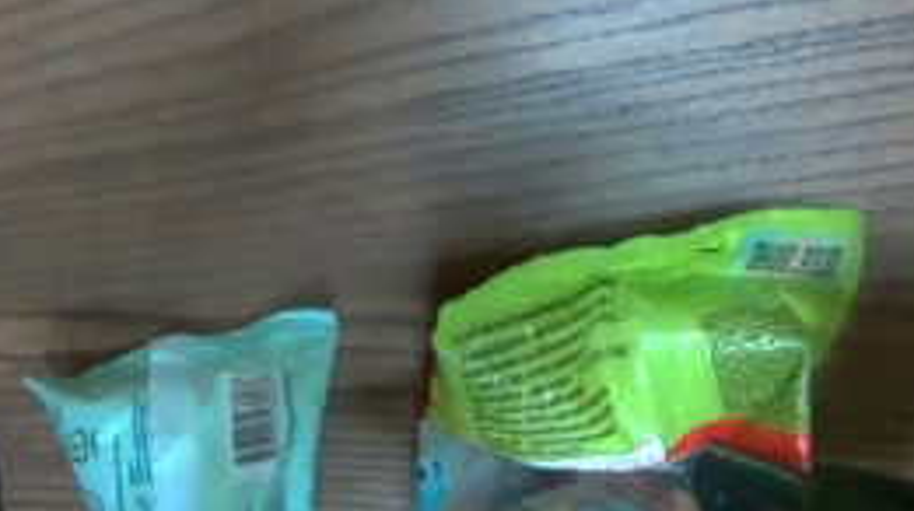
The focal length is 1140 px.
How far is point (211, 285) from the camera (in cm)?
33.8
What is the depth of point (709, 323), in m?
0.313
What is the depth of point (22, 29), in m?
0.329
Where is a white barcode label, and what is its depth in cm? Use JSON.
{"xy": [253, 393], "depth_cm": 31.7}
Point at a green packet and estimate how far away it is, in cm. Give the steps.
Location: (628, 351)
Opposite edges: (432, 339), (831, 339)
Span in the image = 831 - 432 = 399 px
Physical span ≈ 11.5 cm
Depth = focal length * physical span / span in the image = 1140 * 11.5 / 399 = 32.9 cm
